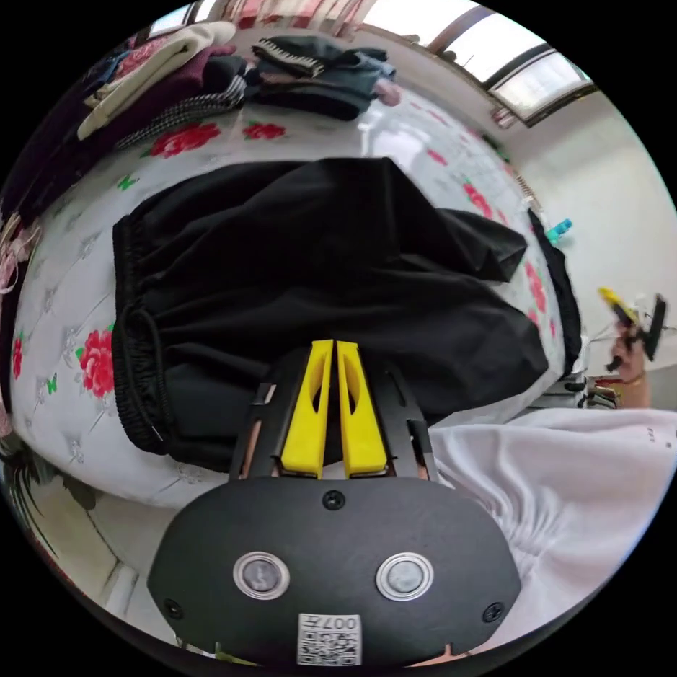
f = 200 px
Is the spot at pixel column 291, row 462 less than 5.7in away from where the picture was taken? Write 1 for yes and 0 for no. 1
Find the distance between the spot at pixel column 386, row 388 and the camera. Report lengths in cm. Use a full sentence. The depth of the spot at pixel column 386, row 388 is 9.0cm.
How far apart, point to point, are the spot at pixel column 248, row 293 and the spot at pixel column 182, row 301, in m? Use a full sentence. The real-world distance between the spot at pixel column 248, row 293 and the spot at pixel column 182, row 301 is approximately 0.073m.
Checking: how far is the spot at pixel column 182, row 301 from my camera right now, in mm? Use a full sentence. Looking through the camera, the spot at pixel column 182, row 301 is about 172mm away.
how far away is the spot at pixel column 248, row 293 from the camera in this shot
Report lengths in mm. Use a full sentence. From the lens, the spot at pixel column 248, row 293 is about 186mm away.
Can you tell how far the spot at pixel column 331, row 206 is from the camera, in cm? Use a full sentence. From where the picture was taken, the spot at pixel column 331, row 206 is about 17.2cm away.
